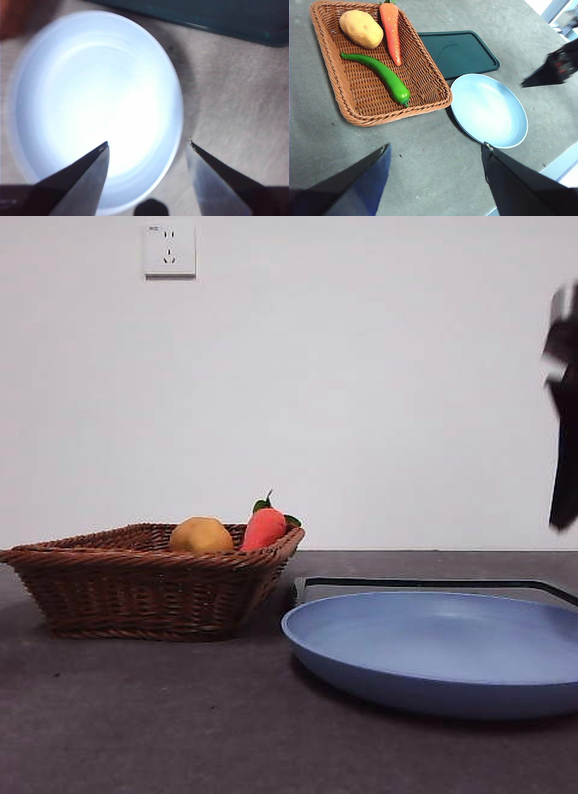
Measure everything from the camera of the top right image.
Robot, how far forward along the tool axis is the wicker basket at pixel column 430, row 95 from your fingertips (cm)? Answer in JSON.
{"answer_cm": 27.2}
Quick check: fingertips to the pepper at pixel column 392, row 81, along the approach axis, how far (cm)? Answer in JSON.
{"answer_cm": 25.0}
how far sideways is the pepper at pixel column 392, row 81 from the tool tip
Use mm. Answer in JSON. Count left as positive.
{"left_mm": 81}
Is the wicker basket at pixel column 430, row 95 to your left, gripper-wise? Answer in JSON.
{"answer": true}
